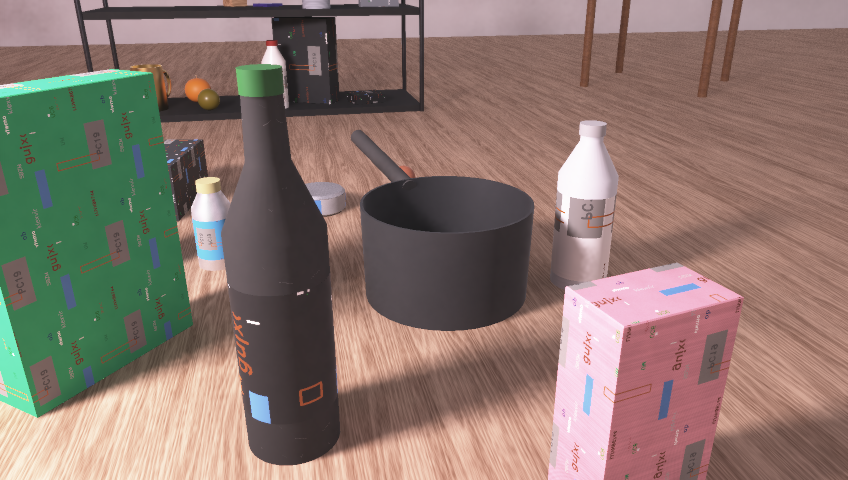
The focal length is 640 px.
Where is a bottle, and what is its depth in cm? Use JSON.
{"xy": [584, 210], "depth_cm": 74.1}
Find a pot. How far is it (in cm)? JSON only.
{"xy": [443, 262], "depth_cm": 66.4}
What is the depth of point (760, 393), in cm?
59.3
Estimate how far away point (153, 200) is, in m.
0.63
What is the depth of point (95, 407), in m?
0.58
